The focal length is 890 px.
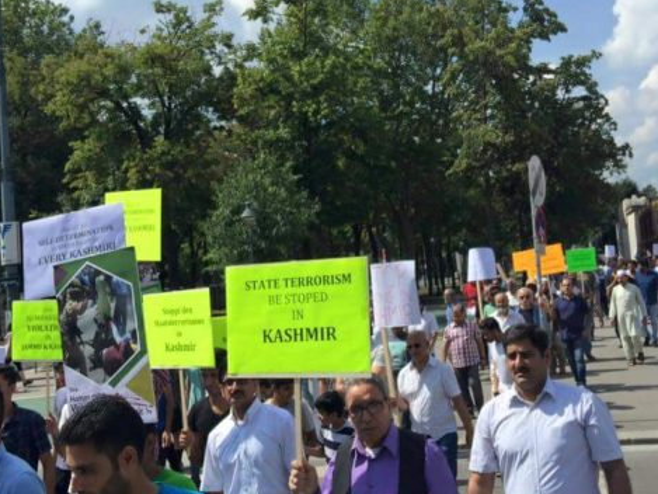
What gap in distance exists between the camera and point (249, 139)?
39.4m

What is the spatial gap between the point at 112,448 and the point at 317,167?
37340mm

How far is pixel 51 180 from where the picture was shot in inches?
1764

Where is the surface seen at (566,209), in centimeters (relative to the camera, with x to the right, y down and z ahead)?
(1066, -167, 4012)

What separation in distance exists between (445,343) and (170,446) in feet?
16.5

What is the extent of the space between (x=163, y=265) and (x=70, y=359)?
42.1 metres

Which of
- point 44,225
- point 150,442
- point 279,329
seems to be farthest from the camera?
point 44,225

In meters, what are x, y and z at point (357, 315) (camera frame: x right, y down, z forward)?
(0.14, 0.33, 4.37)

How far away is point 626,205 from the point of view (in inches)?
1499

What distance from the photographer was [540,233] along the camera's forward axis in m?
10.8

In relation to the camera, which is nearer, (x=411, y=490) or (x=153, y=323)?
(x=411, y=490)

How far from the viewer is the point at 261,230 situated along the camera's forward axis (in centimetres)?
3329

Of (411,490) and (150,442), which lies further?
(411,490)

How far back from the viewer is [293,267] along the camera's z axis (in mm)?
4540

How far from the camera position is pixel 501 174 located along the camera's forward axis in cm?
3765

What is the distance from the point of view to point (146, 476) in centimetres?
282

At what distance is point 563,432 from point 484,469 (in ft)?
1.52

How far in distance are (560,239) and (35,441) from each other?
3819 cm

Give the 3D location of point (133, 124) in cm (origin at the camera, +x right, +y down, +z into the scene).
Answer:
(-871, -549, 3991)

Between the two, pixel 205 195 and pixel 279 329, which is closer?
pixel 279 329

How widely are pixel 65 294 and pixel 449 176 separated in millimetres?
35842

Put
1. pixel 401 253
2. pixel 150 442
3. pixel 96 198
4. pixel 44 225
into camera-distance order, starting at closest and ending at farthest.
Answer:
pixel 150 442 < pixel 44 225 < pixel 96 198 < pixel 401 253

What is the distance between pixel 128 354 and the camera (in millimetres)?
5444
